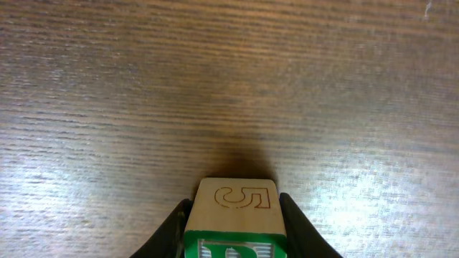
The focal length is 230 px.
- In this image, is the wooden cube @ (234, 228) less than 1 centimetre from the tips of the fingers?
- no
